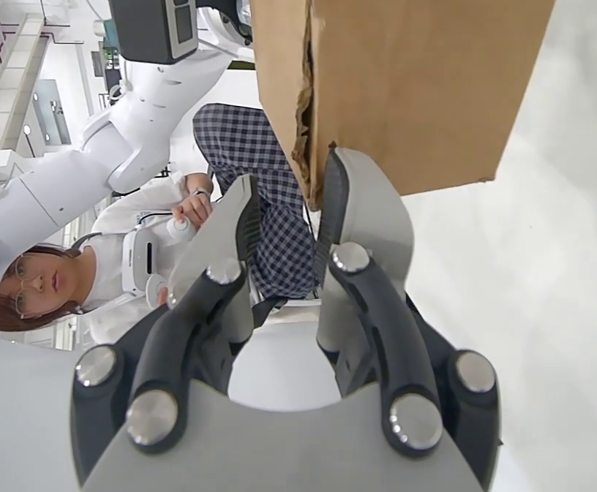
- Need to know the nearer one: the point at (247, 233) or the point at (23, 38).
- The closer one is the point at (247, 233).
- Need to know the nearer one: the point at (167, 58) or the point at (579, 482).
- The closer one is the point at (167, 58).
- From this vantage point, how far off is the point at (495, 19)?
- The point at (495, 19) sits about 106 millimetres away.
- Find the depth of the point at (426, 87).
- I'd say 118 millimetres.
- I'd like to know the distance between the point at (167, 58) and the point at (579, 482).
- Just about 390 millimetres.
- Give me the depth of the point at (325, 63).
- About 103 millimetres from the camera.
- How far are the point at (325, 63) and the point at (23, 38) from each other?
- Best guess: 7209 millimetres.
